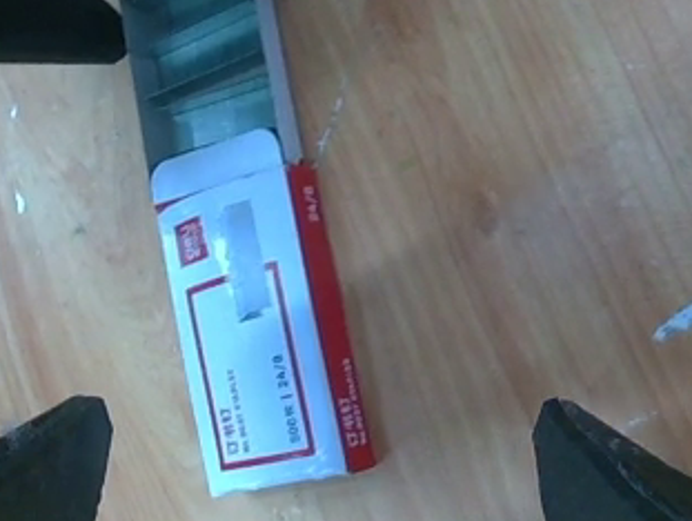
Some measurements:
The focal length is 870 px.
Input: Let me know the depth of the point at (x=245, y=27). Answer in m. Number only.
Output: 0.202
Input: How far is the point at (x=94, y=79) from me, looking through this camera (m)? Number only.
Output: 0.236
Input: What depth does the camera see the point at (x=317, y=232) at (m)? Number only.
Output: 0.192
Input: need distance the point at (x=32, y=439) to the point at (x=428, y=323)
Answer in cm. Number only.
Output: 8.9
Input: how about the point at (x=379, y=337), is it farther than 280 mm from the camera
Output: no
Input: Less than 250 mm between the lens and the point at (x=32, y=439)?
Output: yes
